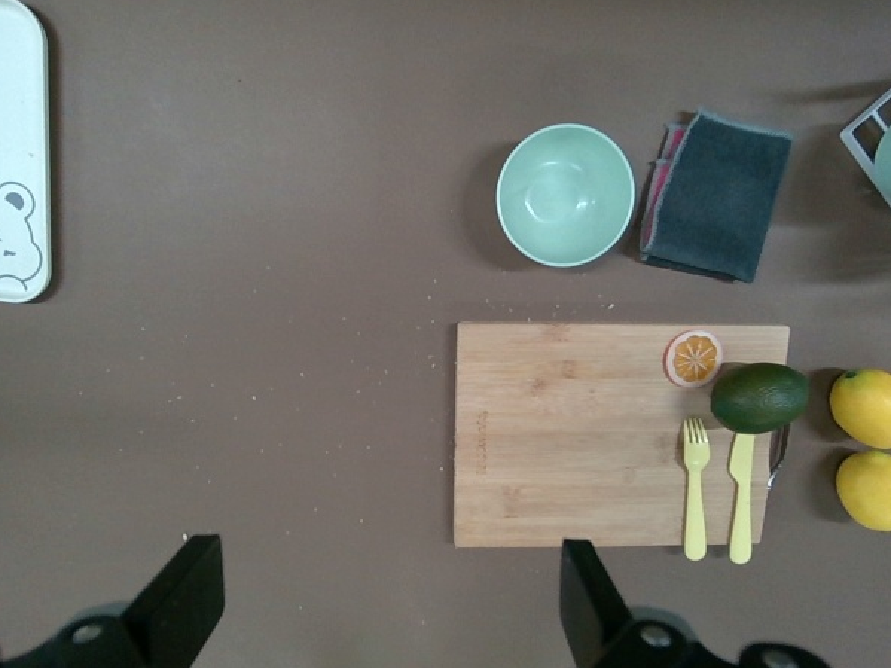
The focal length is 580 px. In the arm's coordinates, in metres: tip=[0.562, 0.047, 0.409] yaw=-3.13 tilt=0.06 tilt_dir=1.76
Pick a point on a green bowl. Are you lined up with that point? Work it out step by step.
Green bowl: pixel (565, 183)
Going straight down, the gripper lands at: (415, 330)
Offset right in the image ≈ 0.142 m
Offset up in the image ≈ 0.136 m
Image right, in the arm's axes = (cos(yaw), sin(yaw)) = (cos(-3.13), sin(-3.13)) = (-1.000, -0.012)
Image up, in the arm's axes = (-sin(yaw), cos(yaw)) = (0.012, -1.000)
Move = offset right * image right + offset up * image up = 0.142 * (-1.000, -0.012) + 0.136 * (0.012, -1.000) = (-0.140, -0.138) m
Goal = tip + move = (0.562, 0.047) + (-0.140, -0.138) = (0.422, -0.091) m
Length of the move = sqrt((-0.140)^2 + (-0.138)^2) = 0.197 m
Lined up (within 0.02 m)? 0.197 >= 0.02, so no
